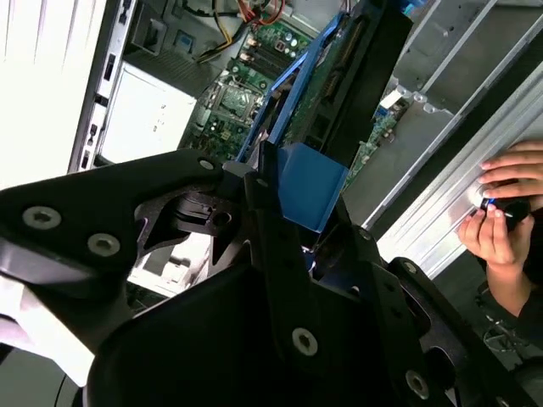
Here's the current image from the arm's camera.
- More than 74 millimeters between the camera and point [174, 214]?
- yep
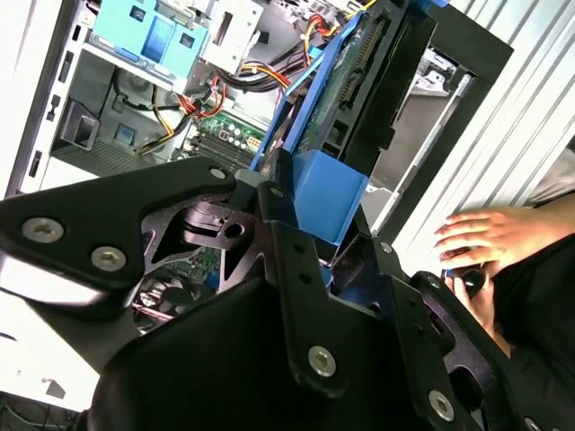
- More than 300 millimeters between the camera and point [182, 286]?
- yep
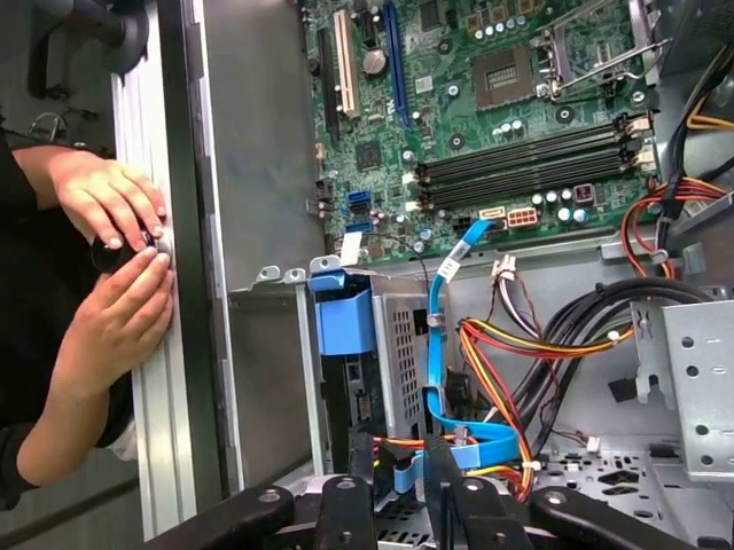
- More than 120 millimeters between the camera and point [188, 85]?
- yep
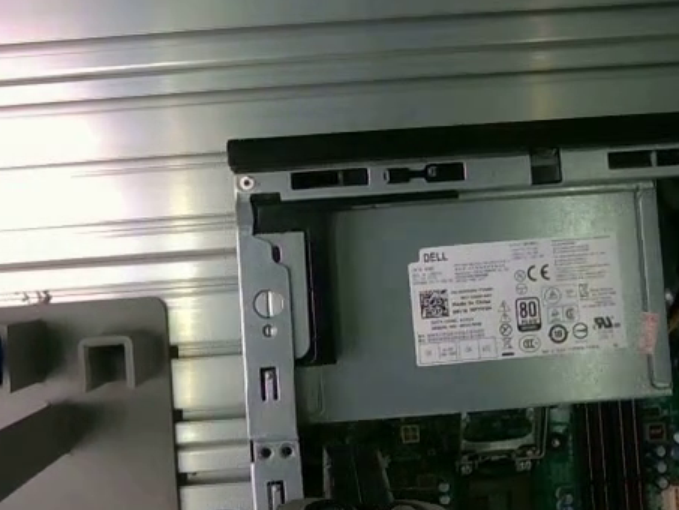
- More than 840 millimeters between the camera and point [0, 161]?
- nope
